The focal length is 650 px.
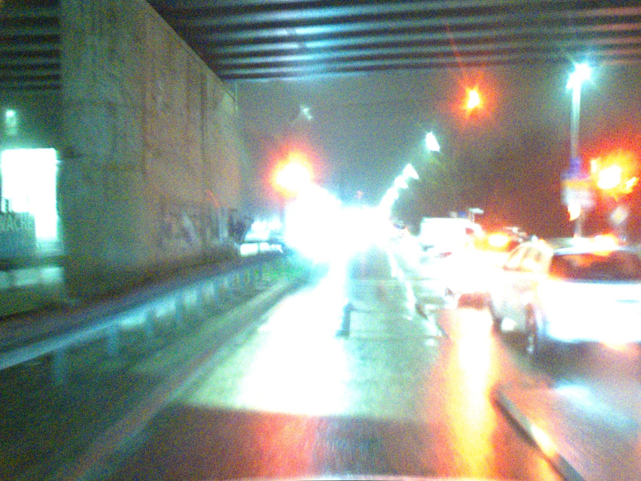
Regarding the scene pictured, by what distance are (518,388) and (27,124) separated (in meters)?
60.5

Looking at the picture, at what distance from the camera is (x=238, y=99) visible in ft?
56.8

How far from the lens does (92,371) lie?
6.38 m

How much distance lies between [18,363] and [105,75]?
229 inches

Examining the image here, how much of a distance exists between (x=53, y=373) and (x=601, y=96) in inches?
1516

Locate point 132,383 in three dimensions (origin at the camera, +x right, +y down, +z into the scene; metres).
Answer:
(-1.71, 1.23, 5.94)

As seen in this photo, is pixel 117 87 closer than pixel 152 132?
Yes

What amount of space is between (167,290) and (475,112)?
17.5 m

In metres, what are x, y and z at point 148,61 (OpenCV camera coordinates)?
(-2.61, -2.59, 9.88)

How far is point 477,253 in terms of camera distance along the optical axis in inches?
539

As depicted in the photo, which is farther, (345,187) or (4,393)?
(345,187)

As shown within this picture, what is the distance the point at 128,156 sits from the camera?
373 inches

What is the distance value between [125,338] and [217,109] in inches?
310

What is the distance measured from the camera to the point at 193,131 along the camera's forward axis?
1271 centimetres

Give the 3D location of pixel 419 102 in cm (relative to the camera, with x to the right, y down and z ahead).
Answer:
(359, -476, 2334)

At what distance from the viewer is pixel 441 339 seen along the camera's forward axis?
9.15 m

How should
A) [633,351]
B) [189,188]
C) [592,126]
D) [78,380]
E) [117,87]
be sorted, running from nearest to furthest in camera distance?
[78,380], [633,351], [117,87], [189,188], [592,126]

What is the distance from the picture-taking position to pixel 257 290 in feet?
47.3

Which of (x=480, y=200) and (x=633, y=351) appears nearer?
(x=633, y=351)

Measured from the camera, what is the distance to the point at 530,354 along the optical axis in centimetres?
791

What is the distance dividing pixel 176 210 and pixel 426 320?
15.3 ft

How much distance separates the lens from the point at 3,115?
194 ft

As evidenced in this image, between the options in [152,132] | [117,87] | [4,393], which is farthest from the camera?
[152,132]
